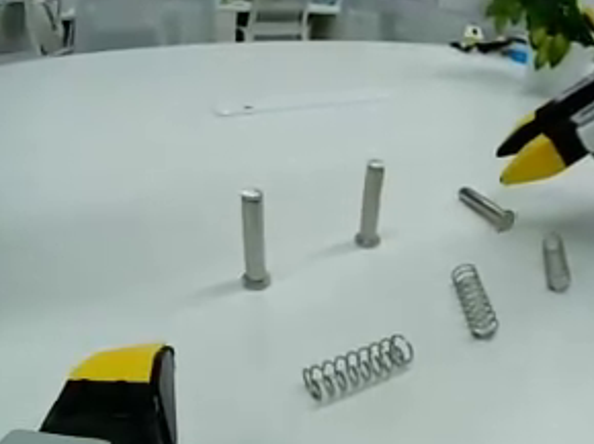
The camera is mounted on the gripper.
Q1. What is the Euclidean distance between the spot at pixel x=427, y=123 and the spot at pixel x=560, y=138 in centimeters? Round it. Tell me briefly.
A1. Just about 30 cm.

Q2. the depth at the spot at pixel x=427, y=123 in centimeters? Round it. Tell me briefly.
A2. About 54 cm.

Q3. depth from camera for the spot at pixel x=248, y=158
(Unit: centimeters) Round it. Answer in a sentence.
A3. It's about 42 cm away.

